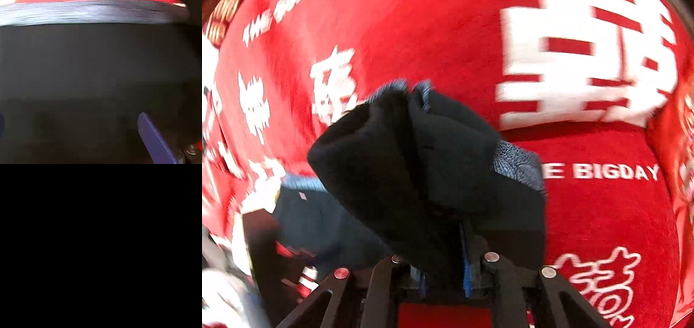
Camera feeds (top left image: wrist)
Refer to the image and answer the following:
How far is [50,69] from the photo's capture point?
210 millimetres

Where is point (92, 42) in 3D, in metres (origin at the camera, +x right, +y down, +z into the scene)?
(-0.010, -0.050, 0.227)

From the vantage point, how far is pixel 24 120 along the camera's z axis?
18.5cm

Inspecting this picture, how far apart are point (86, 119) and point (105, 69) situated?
6.4 cm

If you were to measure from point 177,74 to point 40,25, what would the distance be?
0.636 ft

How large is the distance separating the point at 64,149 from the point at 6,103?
0.084 meters

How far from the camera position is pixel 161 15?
9.63 inches

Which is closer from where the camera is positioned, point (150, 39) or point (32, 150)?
point (32, 150)

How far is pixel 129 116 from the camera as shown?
207 millimetres

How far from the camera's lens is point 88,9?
21.6cm

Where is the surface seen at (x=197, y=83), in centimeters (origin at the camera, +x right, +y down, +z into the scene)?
(14.2, 0.6, 23.9)

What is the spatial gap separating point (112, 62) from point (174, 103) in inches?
3.87

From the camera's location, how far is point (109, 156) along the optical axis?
18.9cm

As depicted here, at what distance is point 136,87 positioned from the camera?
0.219m

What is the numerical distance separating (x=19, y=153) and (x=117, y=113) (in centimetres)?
11.6

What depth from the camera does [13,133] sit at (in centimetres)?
17.6

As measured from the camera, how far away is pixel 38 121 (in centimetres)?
18.7

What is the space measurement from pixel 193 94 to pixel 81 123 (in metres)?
0.158

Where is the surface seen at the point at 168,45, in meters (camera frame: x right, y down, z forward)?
(0.097, -0.049, 0.244)

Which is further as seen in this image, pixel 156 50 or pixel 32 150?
pixel 156 50
